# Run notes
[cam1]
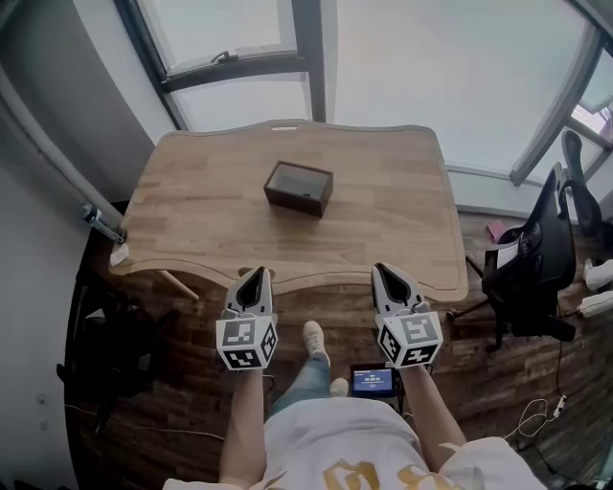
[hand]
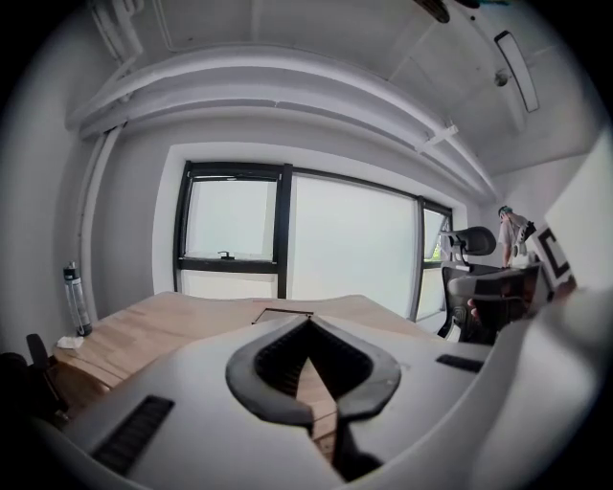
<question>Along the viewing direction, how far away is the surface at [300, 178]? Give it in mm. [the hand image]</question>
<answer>Approximately 1314 millimeters.</answer>
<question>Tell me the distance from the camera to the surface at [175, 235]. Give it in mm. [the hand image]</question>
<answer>It's about 966 millimeters away.</answer>
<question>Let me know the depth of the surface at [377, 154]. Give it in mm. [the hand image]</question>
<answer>About 1096 millimeters.</answer>
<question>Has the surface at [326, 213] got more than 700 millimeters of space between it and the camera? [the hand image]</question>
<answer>yep</answer>
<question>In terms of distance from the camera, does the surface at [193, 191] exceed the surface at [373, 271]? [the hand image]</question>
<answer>nope</answer>
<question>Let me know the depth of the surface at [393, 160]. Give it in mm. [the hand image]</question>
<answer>It's roughly 1139 millimeters from the lens.</answer>
